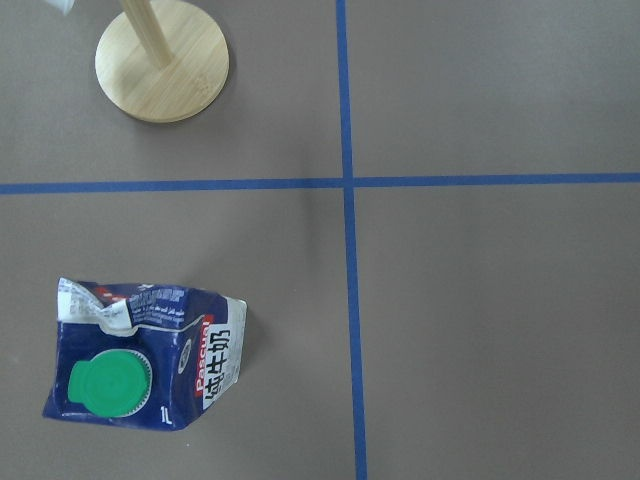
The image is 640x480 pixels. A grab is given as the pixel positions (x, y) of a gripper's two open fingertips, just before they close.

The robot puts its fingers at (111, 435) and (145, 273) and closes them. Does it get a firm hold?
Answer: Yes

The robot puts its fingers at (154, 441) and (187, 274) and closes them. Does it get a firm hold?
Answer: Yes

